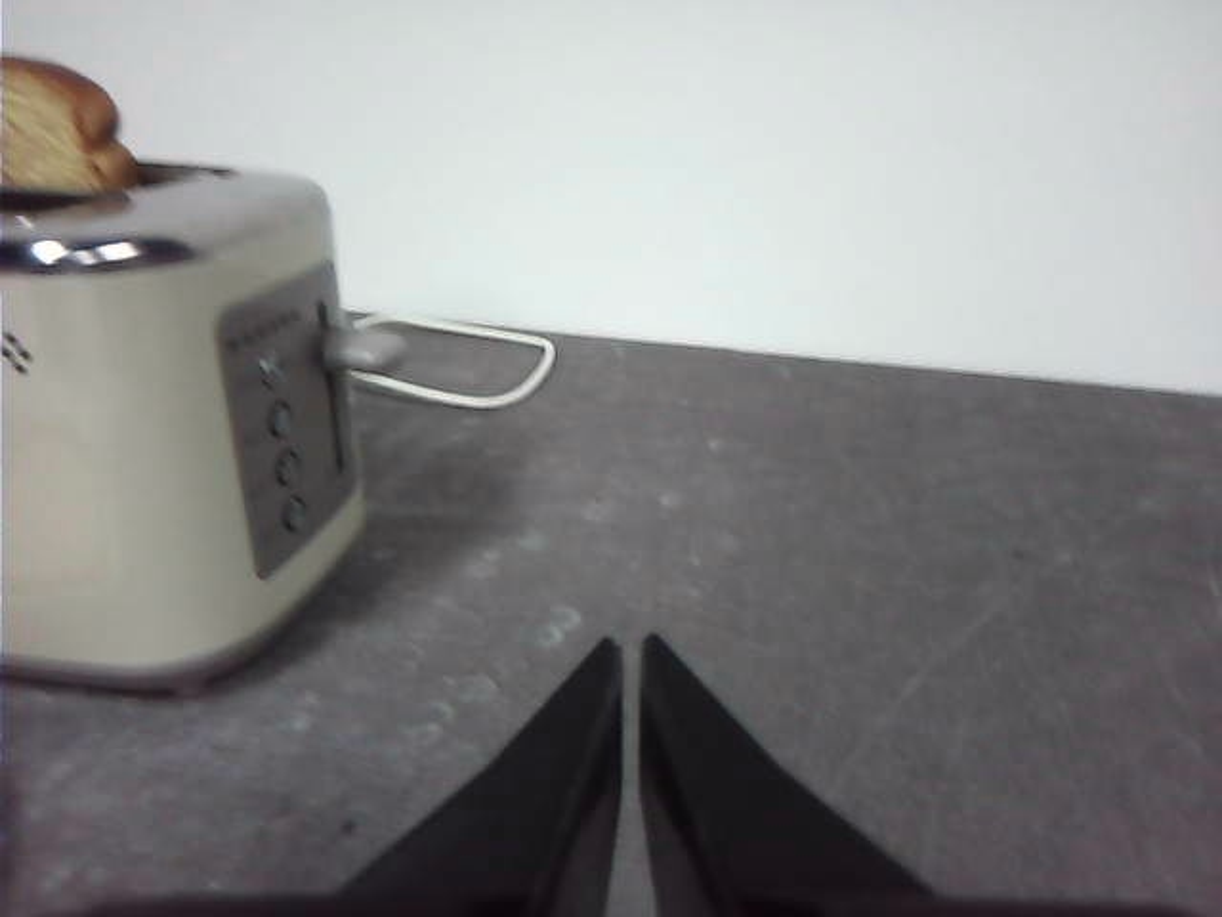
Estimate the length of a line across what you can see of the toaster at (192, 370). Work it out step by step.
Physical size ≈ 20.7 cm
Endpoints: (192, 167), (192, 684)
Size in pixels = 684 - 167 = 517 px
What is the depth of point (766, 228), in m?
0.699
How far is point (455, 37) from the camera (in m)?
0.669
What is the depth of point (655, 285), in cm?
73.4
